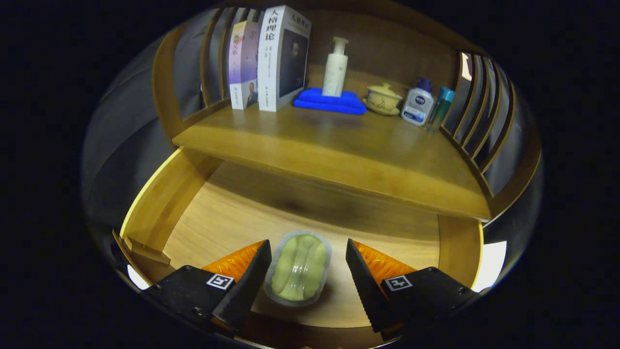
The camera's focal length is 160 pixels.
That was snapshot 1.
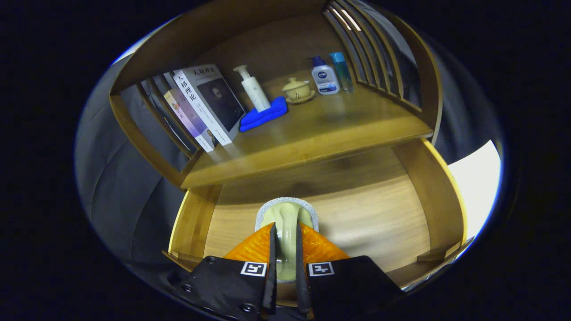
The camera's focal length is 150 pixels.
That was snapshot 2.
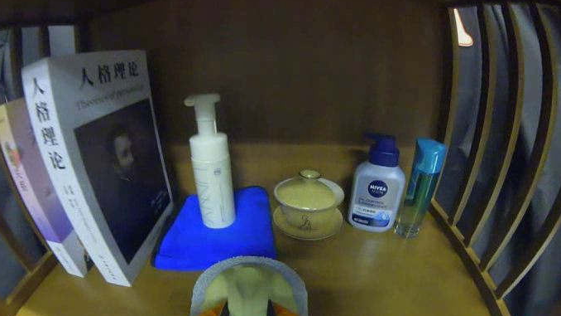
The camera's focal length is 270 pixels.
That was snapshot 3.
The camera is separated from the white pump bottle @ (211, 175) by 29 cm.
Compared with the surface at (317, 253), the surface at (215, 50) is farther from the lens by 4 cm.
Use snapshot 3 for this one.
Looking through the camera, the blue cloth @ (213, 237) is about 28 cm away.
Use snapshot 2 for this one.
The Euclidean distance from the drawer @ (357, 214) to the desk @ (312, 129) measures 18 cm.
